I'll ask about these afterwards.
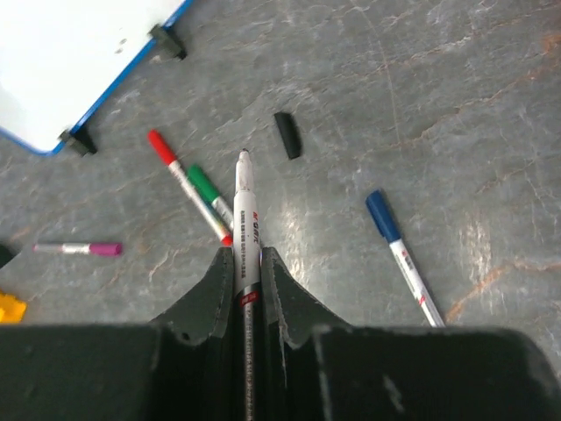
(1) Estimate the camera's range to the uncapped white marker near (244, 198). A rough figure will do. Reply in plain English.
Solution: Approximately 15 cm.
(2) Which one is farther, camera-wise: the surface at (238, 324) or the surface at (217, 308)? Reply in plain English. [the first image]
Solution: The surface at (238, 324), I'd say.
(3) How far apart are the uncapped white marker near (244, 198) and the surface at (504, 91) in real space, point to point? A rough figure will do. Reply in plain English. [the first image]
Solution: They're about 23 cm apart.
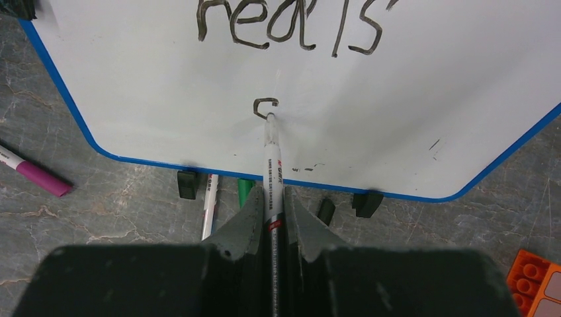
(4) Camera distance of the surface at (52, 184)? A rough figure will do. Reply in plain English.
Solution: About 23 cm from the camera.
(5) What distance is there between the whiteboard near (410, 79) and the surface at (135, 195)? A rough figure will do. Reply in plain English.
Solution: That's roughly 23 cm.
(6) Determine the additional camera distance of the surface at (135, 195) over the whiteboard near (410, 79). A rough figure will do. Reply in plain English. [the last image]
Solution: Estimated 10 cm.
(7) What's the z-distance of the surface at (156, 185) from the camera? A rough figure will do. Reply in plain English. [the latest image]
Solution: Maybe 25 cm.
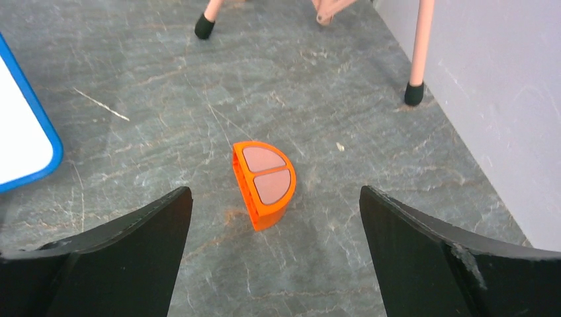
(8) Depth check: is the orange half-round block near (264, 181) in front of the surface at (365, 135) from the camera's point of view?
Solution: Yes.
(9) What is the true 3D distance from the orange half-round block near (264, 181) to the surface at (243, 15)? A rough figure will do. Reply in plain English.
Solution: I'd say 28 cm.
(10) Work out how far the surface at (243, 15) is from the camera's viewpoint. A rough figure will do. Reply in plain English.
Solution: Close to 39 cm.
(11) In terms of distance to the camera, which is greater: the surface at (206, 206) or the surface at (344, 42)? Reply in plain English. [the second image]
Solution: Looks like the surface at (206, 206).
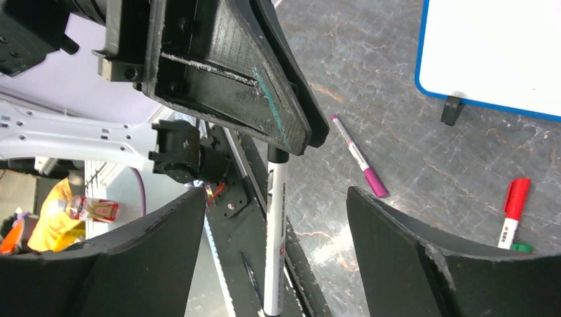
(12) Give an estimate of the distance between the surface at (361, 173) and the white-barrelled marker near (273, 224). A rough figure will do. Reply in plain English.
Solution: approx 26 cm
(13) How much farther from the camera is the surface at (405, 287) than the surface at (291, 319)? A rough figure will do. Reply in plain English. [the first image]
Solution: About 23 cm further away.
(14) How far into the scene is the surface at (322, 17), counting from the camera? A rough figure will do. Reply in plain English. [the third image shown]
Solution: I'd say 36 cm.
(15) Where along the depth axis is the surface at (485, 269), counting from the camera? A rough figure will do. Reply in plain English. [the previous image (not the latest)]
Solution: Estimated at 6 cm.
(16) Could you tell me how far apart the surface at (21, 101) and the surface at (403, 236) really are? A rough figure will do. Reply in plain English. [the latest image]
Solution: It comes to 79 cm.
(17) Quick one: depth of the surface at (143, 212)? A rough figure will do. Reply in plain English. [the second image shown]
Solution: Its depth is about 25 cm.
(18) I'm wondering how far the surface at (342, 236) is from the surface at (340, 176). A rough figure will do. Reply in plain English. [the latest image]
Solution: Straight line: 8 cm.
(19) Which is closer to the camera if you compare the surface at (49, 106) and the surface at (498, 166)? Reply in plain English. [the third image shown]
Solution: The surface at (49, 106), I think.
